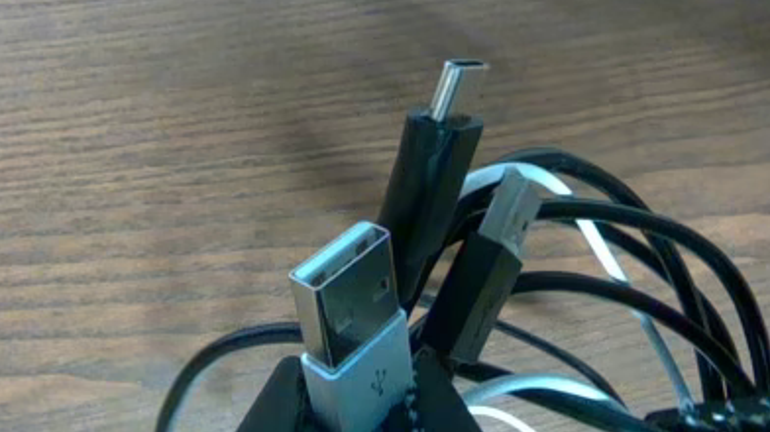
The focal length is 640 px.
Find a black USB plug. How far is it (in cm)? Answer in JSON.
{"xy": [486, 268], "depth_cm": 10.7}
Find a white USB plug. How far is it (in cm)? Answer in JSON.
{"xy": [354, 358], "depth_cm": 7.8}
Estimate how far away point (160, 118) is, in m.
0.306
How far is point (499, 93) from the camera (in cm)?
31.9
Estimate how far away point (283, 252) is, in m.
0.293
